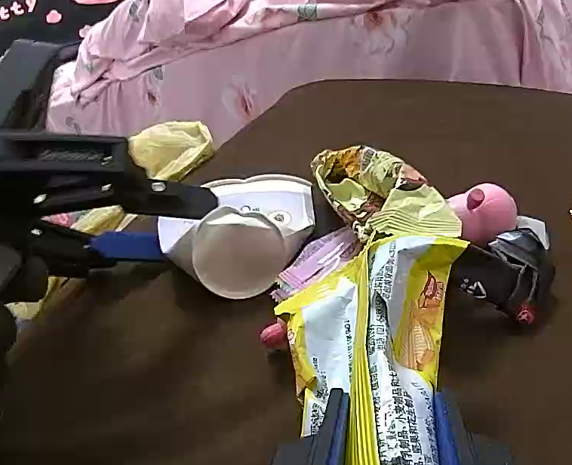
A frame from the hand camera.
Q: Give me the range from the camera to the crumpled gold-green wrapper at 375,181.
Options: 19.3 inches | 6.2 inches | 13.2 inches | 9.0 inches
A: 9.0 inches
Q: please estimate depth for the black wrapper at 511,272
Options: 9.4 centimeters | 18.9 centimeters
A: 18.9 centimeters
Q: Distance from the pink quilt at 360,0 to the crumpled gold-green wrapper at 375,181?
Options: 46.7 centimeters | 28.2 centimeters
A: 46.7 centimeters
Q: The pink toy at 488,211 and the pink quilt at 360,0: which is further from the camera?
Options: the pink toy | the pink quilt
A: the pink quilt
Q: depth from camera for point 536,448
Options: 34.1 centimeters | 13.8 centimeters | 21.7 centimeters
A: 13.8 centimeters
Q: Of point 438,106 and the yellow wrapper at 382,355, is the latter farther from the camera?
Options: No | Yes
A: No
